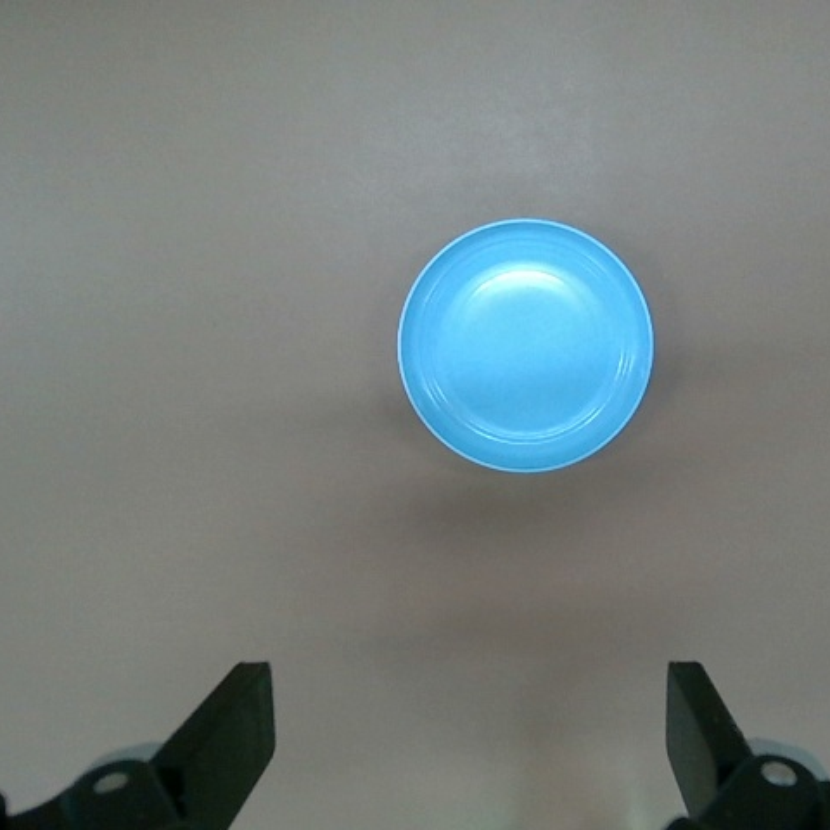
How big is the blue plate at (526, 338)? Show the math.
True size ≈ 19.7 cm
Edges: (398, 345), (652, 345)
Size in pixels = 652 - 398 = 254 px
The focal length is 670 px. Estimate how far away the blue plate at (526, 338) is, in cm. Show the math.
Depth = focal length × true size / size in pixels = 670 × 19.7 / 254 = 52.0 cm
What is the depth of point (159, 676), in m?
0.613
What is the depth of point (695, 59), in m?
0.490
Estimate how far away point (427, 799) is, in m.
0.647
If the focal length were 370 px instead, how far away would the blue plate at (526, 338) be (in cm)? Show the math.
Depth = focal length × true size / size in pixels = 370 × 19.7 / 254 = 28.7 cm
